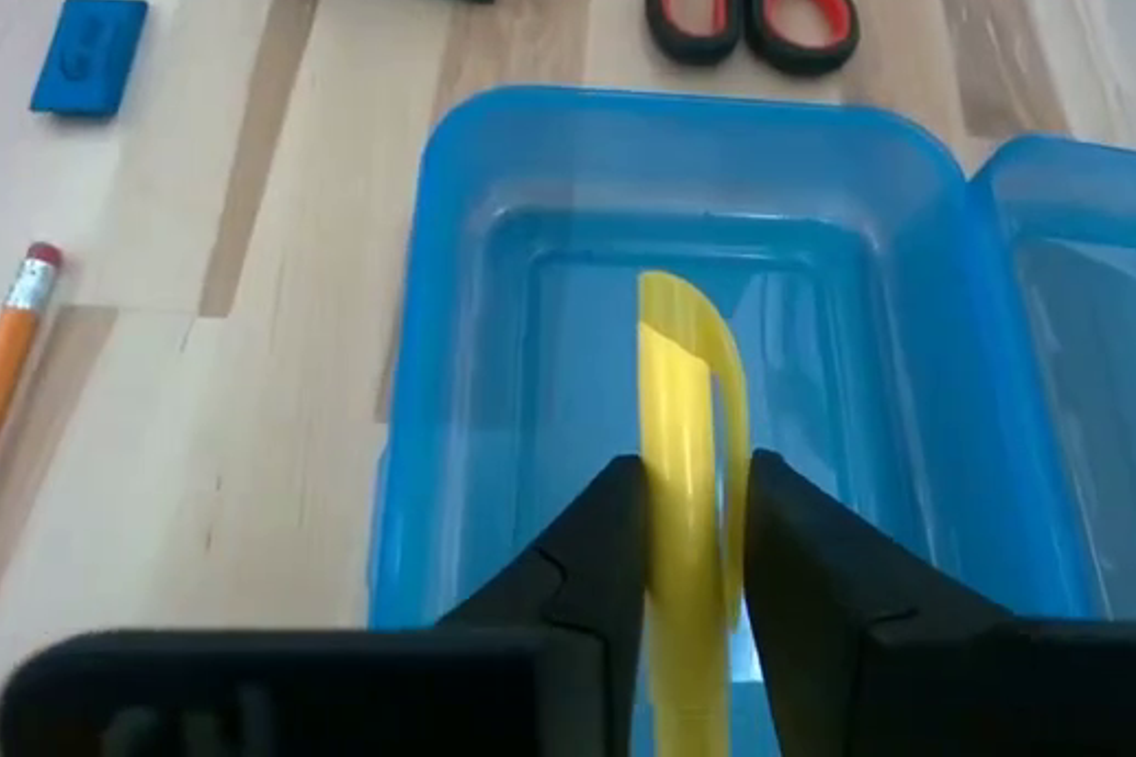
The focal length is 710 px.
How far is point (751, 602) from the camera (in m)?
0.09
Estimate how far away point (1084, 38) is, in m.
0.26
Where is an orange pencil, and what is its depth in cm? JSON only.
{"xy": [18, 325], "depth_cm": 18.0}
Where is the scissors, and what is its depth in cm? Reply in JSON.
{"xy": [689, 44], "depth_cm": 23.5}
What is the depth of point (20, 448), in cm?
17.3
